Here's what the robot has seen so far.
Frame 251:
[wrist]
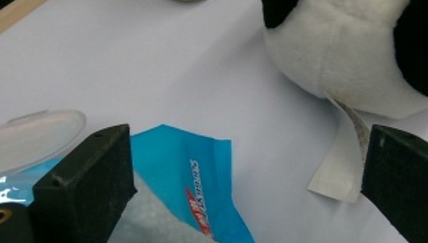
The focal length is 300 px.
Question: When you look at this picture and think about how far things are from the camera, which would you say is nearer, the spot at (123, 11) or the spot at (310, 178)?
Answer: the spot at (310, 178)

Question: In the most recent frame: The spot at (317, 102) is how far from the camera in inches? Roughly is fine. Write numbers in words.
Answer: nine inches

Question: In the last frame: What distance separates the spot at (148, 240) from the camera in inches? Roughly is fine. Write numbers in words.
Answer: four inches

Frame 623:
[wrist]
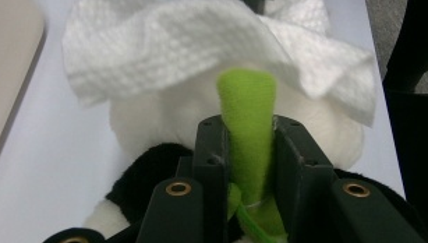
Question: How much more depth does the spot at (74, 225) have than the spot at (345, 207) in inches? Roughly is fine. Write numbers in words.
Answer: six inches

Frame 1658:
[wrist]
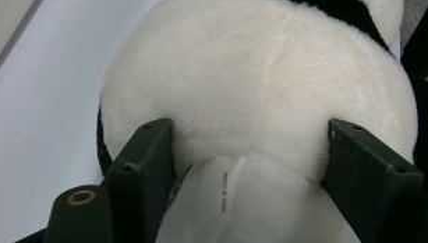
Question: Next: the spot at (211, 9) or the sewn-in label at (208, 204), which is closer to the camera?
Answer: the sewn-in label at (208, 204)

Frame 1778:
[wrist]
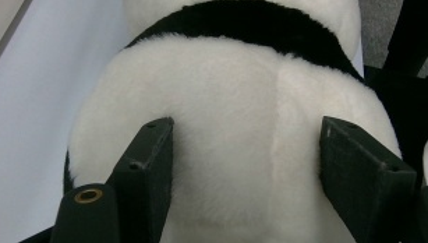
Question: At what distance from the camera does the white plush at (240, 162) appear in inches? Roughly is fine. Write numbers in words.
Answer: four inches

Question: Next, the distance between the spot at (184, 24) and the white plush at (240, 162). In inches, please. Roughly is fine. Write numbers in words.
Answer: three inches

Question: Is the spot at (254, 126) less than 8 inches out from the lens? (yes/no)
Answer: yes

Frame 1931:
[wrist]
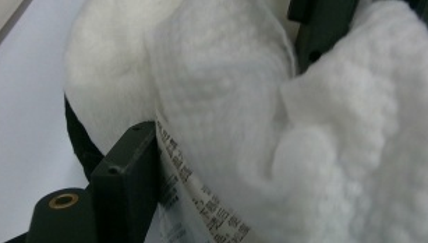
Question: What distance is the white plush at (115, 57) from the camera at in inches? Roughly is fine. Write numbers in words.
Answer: four inches

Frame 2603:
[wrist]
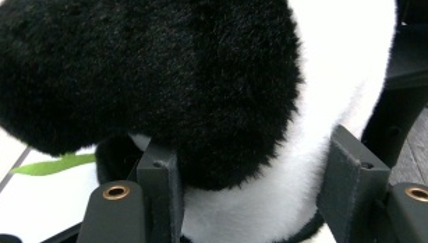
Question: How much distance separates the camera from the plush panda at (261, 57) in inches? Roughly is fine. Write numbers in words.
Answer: three inches

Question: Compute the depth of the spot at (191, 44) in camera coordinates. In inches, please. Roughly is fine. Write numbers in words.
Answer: three inches

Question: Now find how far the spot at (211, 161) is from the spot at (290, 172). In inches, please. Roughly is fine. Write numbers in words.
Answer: one inch

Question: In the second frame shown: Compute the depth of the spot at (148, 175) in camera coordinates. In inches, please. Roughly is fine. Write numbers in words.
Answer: five inches

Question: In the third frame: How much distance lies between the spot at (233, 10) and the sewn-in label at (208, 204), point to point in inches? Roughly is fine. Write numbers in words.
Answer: three inches

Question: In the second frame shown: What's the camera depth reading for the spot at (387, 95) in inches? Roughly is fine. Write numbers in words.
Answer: seventeen inches

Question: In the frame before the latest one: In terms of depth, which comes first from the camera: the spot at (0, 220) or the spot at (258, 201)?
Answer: the spot at (258, 201)

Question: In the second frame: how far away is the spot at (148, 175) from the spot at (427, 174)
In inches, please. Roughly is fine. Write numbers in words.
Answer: twelve inches

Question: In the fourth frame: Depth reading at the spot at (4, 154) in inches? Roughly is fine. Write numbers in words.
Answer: nine inches

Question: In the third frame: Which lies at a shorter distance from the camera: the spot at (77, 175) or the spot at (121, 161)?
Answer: the spot at (121, 161)

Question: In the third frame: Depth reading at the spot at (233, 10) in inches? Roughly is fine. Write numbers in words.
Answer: five inches

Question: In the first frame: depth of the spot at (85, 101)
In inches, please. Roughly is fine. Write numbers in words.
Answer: eleven inches

